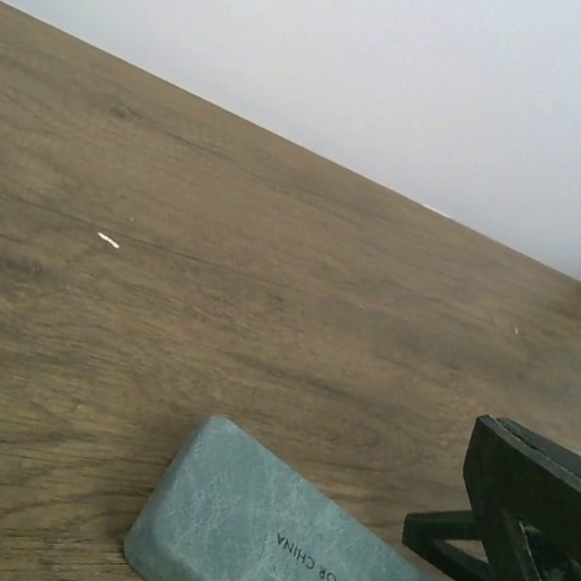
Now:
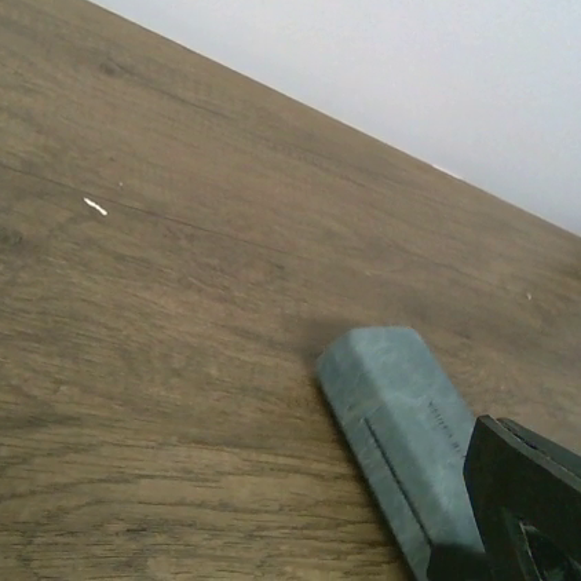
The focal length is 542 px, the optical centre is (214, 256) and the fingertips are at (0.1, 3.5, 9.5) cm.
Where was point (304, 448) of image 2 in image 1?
[303, 468]
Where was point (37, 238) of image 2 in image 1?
[56, 269]
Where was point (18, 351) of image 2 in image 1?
[39, 372]
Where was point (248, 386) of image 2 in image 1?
[249, 409]
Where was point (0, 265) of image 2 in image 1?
[22, 292]
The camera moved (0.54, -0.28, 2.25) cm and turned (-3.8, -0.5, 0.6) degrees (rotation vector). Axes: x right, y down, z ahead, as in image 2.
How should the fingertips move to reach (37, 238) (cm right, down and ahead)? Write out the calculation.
Same point in image 1: (56, 269)
Lens distortion: small
With the camera's turn undone = (56, 269) rotated by (3.8, 0.5, -0.6) degrees = (61, 235)
Parallax in x = 61 - 37 = 24 px
Pixels from centre = 61 - 214 = -153 px
Depth = (focal length * move right - pixels from centre * move ahead) / parallax = (542 * 0.54 - (-153) * 2.25) / 24 = (292.68 - (-344.25)) / 24 = 636.93 / 24 = 26.5 cm
Right of the camera = (x - centre x) * depth / focal length = (37 - 214) * 26.5 / 542 = -8.7 cm
Down from the camera = (y - centre y) * depth / focal length = (238 - 256) * 26.5 / 542 = -0.9 cm
From the fingertips = (right, down, depth) - fingertips = (-8.7, -0.9, 26.5) - (0.1, 3.5, 9.5) = (-8.8, -4.4, 17.0) cm
Between the fingers? no
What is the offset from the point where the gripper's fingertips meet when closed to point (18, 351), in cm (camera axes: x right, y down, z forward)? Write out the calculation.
Same point in image 1: (39, 372)
Lens distortion: small
With the camera's turn undone = (39, 372) rotated by (3.8, 0.5, -0.6) degrees = (47, 336)
Parallax in x = 47 - 18 = 29 px
Pixels from centre = 47 - 214 = -167 px
Depth = (focal length * move right - pixels from centre * move ahead) / parallax = (542 * 0.54 - (-167) * 2.25) / 29 = (292.68 - (-375.75)) / 29 = 668.43 / 29 = 23.0 cm
Right of the camera = (x - centre x) * depth / focal length = (18 - 214) * 23.0 / 542 = -8.3 cm
Down from the camera = (y - centre y) * depth / focal length = (351 - 256) * 23.0 / 542 = 4.0 cm
From the fingertips = (right, down, depth) - fingertips = (-8.3, 4.0, 23.0) - (0.1, 3.5, 9.5) = (-8.4, 0.5, 13.5) cm
Between the fingers? no
